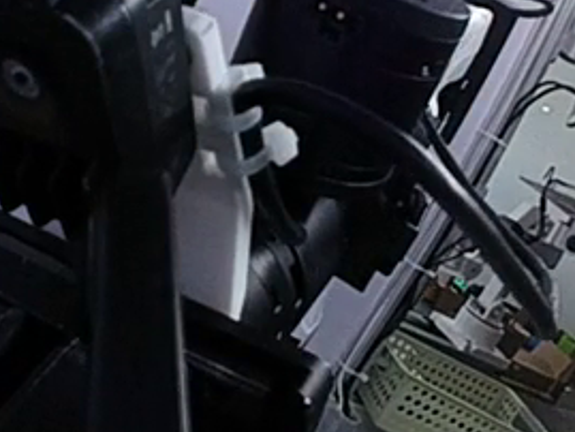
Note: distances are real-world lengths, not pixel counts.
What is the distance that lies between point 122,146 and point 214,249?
48mm

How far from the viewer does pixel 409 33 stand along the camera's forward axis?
0.17 meters

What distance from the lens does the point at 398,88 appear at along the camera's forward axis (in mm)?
180

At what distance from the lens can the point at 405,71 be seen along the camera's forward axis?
0.581 feet

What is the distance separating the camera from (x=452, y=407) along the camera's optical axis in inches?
35.46

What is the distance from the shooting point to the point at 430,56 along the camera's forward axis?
17.7 centimetres

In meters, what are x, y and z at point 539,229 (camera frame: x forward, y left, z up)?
(0.985, -0.353, -0.024)

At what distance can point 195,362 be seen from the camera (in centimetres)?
13.8

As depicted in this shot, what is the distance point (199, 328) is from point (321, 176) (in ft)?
0.21

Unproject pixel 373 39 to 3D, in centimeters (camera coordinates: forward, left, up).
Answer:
(17.2, -2.1, 4.2)

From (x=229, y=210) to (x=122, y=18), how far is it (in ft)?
0.19

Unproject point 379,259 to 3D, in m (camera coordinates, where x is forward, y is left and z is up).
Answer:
(0.270, -0.034, -0.016)

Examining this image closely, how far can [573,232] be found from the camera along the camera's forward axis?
38.61 inches

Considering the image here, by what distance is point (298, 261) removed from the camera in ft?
0.67

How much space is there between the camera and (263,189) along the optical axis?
0.601 ft

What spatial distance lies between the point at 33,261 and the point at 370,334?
804mm

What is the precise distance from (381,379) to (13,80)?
0.87m

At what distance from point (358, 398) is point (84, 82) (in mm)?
909

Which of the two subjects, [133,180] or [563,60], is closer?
[133,180]
